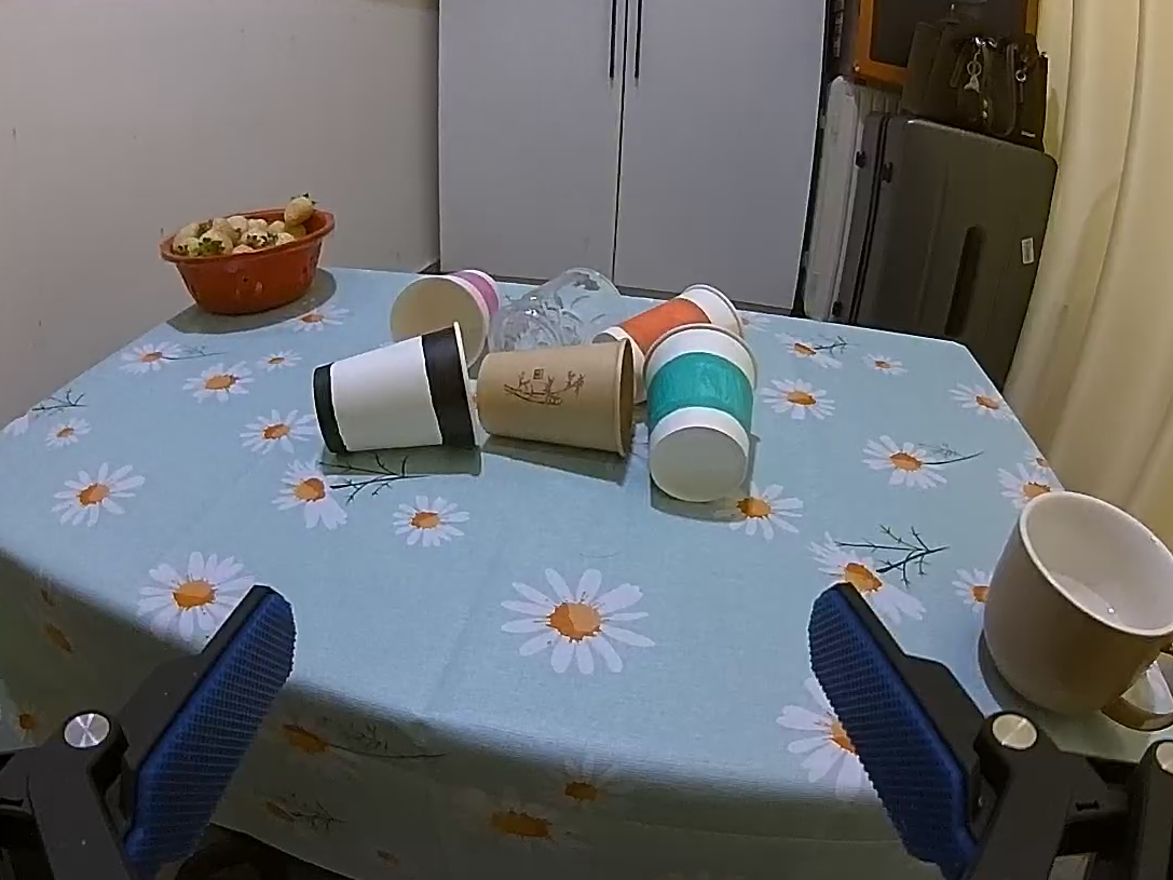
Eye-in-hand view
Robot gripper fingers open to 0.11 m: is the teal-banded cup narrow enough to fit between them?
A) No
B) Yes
B
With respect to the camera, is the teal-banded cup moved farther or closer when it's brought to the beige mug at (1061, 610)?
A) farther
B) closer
B
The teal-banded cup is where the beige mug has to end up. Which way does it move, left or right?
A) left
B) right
A
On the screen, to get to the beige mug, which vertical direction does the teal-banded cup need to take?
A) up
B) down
B
